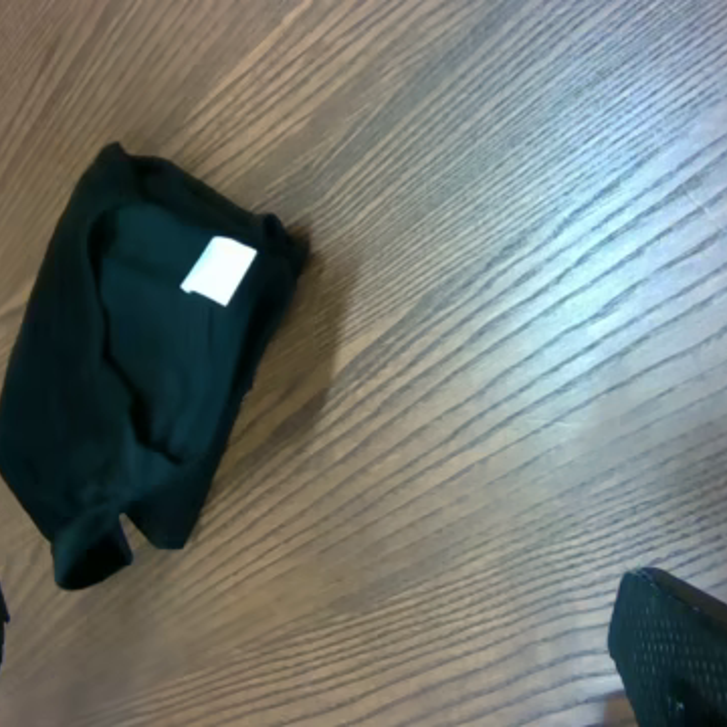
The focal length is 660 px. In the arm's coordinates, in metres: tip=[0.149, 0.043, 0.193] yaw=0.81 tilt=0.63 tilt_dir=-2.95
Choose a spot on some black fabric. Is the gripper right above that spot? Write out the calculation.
Black fabric: pixel (136, 354)
Going straight down, the gripper lands at: (565, 412)
Offset right in the image ≈ -0.224 m
Offset up in the image ≈ 0.016 m
Image right, in the arm's axes = (cos(yaw), sin(yaw)) = (cos(0.81), sin(0.81)) = (0.689, 0.724)
Image up, in the arm's axes = (-sin(yaw), cos(yaw)) = (-0.724, 0.689)
Move = offset right · image right + offset up · image up = -0.224 · (0.689, 0.724) + 0.016 · (-0.724, 0.689) = (-0.166, -0.151) m
Target = tip + move = (0.149, 0.043) + (-0.166, -0.151) = (-0.017, -0.108) m
Length of the move = √((-0.166)² + (-0.151)²) = 0.224 m
Lined up (within 0.02 m)? 0.224 ≥ 0.02, so no
